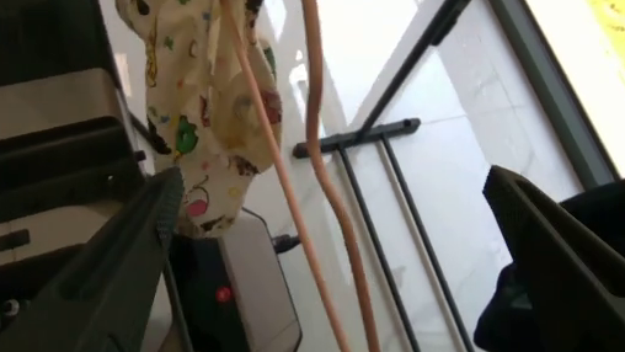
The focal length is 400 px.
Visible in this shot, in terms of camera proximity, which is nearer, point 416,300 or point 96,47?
point 96,47

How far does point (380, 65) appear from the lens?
4.079 ft

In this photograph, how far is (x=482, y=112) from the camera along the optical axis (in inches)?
50.86

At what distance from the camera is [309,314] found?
0.983m

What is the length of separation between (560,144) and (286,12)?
973 mm

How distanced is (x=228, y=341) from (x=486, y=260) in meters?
0.764

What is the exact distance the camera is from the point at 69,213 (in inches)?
12.37

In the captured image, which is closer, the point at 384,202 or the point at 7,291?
the point at 7,291

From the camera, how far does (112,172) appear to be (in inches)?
13.47

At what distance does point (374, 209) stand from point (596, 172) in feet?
2.377

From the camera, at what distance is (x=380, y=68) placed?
48.88 inches

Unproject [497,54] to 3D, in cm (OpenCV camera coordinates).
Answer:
(63.1, -41.4, 137.9)

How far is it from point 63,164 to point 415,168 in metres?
1.003

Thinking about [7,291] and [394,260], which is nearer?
[7,291]

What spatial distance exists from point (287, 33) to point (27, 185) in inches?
38.69

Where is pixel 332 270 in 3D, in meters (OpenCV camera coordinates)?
(0.052, 0.245, 1.033)

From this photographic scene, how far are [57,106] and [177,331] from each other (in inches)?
8.41

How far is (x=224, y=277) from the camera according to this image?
76.1 centimetres

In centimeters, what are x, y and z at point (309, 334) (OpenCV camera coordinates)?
(-0.8, 38.9, 96.8)

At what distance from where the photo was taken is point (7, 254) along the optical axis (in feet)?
0.962

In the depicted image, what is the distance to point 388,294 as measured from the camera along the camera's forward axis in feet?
3.427
